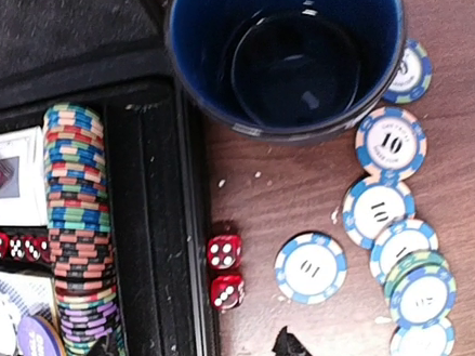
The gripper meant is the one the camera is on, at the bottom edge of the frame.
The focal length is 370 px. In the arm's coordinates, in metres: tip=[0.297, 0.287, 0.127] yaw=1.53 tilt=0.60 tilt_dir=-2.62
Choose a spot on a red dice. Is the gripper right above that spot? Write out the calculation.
Red dice: at (226, 293)
Spot straight below the gripper: (266, 267)
Gap right in the image ≈ -0.020 m
Gap up in the image ≈ -0.012 m
Image right, in the arm's axes = (cos(yaw), sin(yaw)) = (cos(1.53), sin(1.53)) = (0.041, 0.999)
Image up, in the arm's axes = (-sin(yaw), cos(yaw)) = (-0.999, 0.041)
Move = gap right * image right + gap up * image up = -0.020 * (0.041, 0.999) + (-0.012) * (-0.999, 0.041) = (0.011, -0.020) m
Goal = tip + move = (0.297, 0.287) + (0.011, -0.020) = (0.308, 0.267) m
Distance to move = sqrt(0.011^2 + (-0.020)^2) = 0.023 m
Lined up (within 0.02 m)? 0.023 >= 0.02, so no
